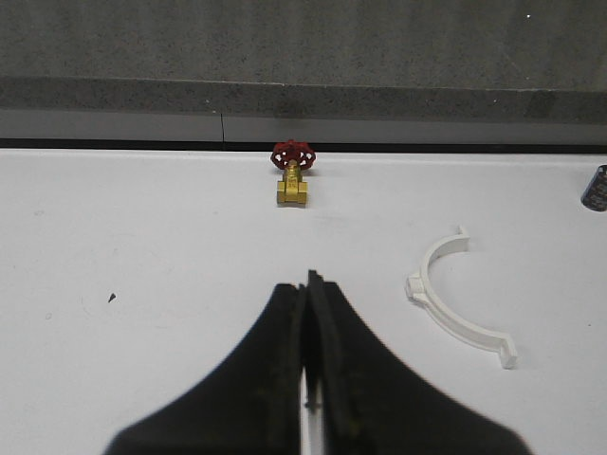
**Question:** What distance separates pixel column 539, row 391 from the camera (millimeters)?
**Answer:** approximately 370 millimeters

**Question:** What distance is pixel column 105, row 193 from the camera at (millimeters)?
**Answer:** approximately 523 millimeters

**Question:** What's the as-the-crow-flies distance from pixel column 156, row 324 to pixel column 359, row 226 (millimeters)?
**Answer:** approximately 228 millimeters

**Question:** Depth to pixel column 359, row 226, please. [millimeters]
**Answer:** approximately 503 millimeters

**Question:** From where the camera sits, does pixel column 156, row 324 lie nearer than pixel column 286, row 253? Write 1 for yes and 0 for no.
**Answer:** 1

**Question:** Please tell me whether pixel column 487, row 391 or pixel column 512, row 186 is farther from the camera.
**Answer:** pixel column 512, row 186

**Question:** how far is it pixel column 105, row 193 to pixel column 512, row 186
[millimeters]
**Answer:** approximately 476 millimeters

